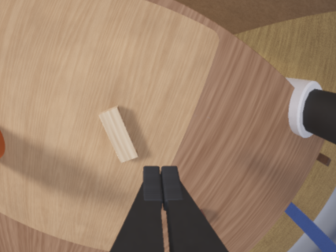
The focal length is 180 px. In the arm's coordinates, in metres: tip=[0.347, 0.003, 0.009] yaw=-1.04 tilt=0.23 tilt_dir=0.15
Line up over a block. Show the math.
Block: pixel (119, 134)
Spot straight below the gripper: (145, 126)
Offset right in the picture ≈ -0.027 m
Offset up in the picture ≈ -0.004 m
Picture right, in the arm's axes = (cos(yaw), sin(yaw)) = (cos(-1.04), sin(-1.04)) = (0.506, -0.862)
Picture up, in the arm's axes = (-sin(yaw), cos(yaw)) = (0.862, 0.506)
Move = offset right * picture right + offset up * picture up = -0.027 * (0.506, -0.862) + (-0.004) * (0.862, 0.506) = (-0.017, 0.021) m
Target = tip + move = (0.347, 0.003) + (-0.017, 0.021) = (0.330, 0.024) m
Length of the move = sqrt((-0.017)^2 + 0.021^2) = 0.027 m
Lined up to begin with (within 0.02 m)? 0.027 >= 0.02, so no
